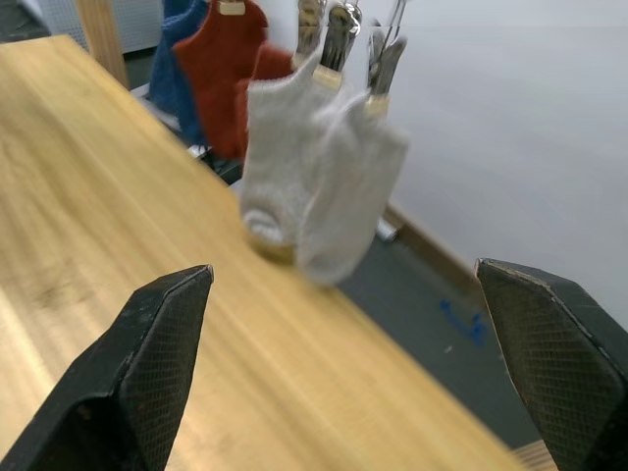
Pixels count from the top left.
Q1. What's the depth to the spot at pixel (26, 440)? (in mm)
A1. 54 mm.

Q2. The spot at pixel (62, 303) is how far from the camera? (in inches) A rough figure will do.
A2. 13 in.

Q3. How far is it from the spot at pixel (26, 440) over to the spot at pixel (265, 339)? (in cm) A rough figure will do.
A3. 28 cm.

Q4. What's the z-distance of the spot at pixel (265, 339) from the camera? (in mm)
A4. 326 mm.

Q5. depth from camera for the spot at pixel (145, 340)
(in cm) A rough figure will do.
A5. 7 cm.

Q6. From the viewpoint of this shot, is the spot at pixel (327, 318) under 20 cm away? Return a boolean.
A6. False

